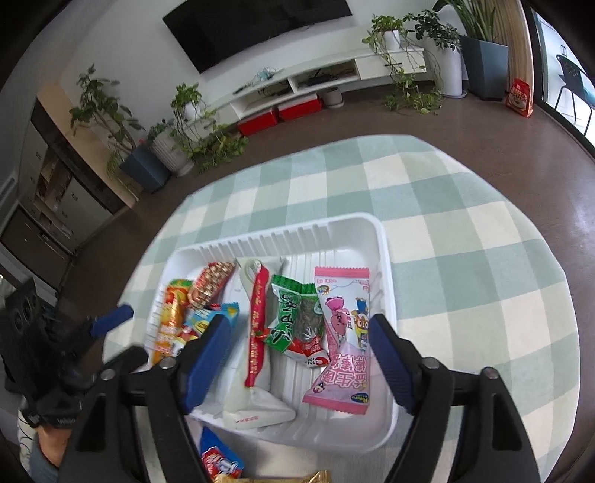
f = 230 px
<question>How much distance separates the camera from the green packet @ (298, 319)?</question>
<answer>That's 173 mm.</answer>
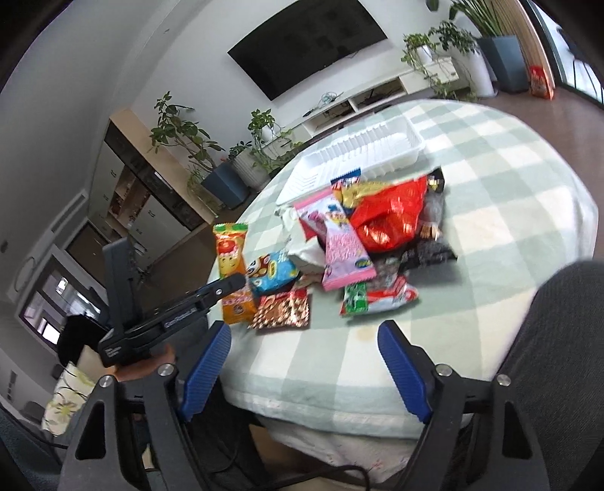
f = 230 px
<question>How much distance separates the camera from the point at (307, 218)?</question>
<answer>That's 241 mm.</answer>
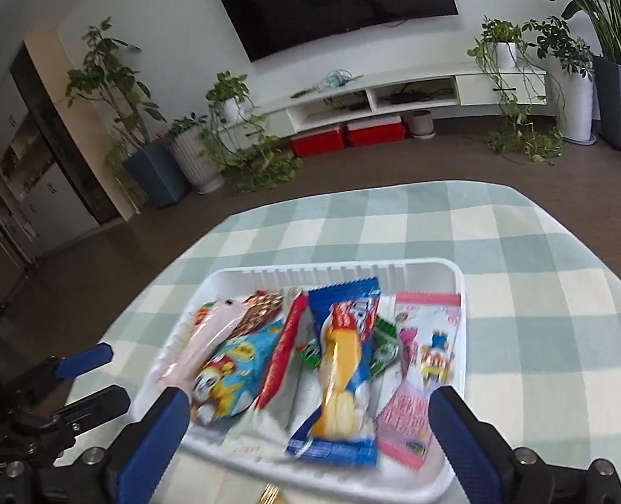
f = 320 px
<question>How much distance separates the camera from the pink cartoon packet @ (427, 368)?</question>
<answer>That's 180 mm.</answer>
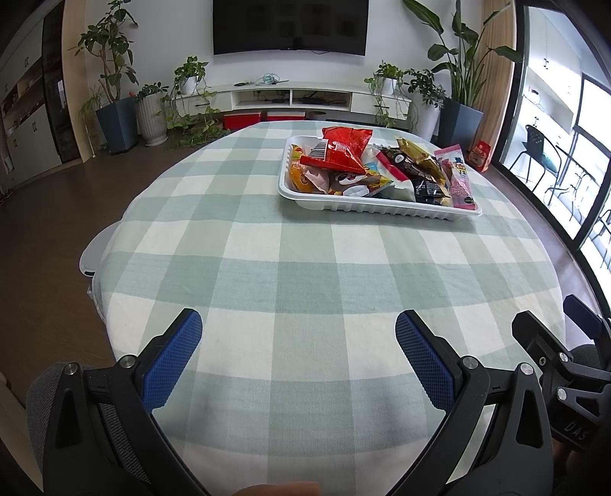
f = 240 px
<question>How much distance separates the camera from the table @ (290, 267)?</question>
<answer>That's 218 mm.</answer>
